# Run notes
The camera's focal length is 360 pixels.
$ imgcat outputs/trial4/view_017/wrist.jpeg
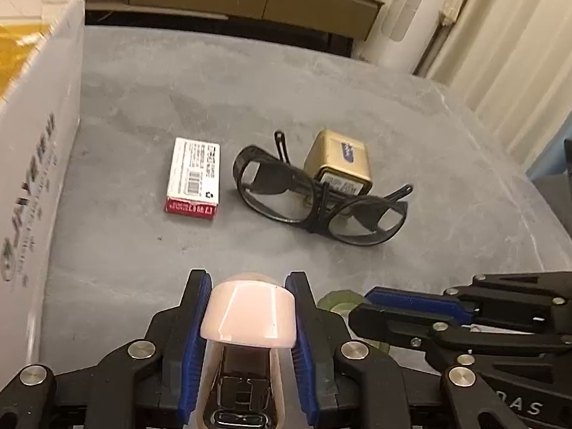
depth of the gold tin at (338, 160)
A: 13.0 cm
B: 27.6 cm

B

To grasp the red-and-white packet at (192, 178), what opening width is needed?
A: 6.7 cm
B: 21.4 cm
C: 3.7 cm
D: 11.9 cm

C

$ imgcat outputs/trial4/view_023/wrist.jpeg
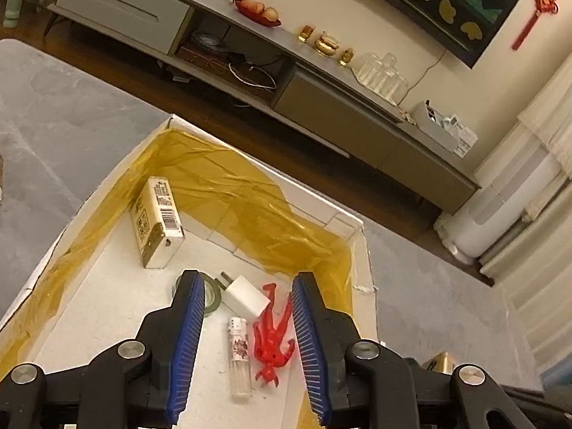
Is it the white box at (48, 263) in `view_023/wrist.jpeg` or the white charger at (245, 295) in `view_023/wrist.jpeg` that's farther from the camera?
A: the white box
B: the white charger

B

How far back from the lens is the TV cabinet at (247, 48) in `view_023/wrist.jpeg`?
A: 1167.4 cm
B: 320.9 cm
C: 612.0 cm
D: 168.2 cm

D

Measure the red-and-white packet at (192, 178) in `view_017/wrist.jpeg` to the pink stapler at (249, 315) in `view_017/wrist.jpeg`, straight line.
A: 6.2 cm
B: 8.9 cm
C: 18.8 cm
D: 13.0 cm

C

